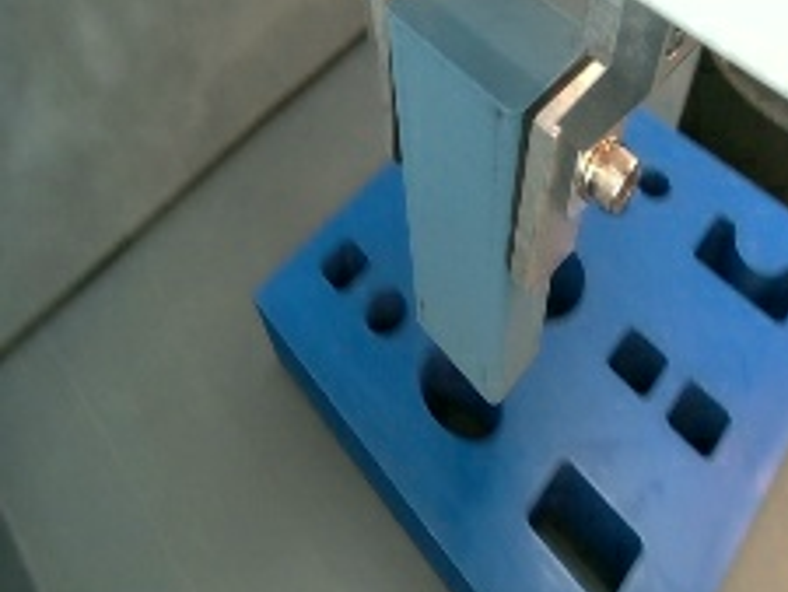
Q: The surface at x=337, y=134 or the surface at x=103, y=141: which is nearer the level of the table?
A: The surface at x=337, y=134
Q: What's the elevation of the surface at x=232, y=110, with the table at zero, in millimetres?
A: 16 mm
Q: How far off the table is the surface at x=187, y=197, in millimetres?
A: 0 mm
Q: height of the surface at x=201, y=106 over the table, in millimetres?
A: 26 mm
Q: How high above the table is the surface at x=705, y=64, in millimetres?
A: 61 mm
